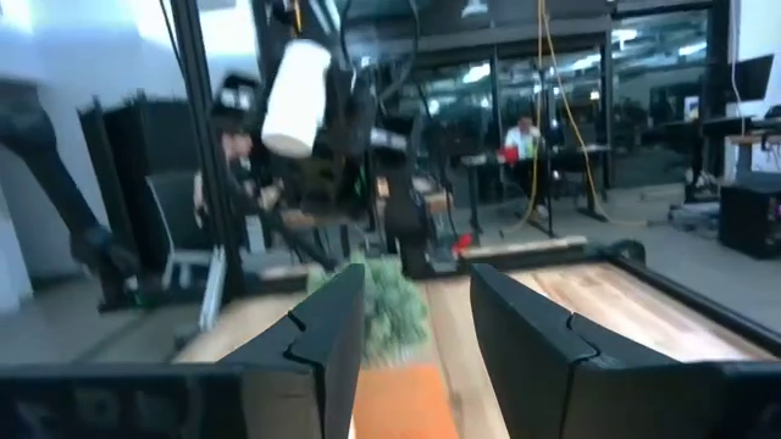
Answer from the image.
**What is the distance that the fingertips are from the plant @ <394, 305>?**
It measures 313 mm.

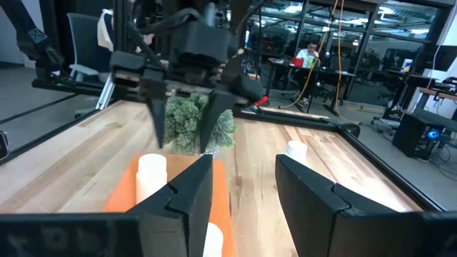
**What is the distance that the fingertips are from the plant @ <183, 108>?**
It measures 292 mm.

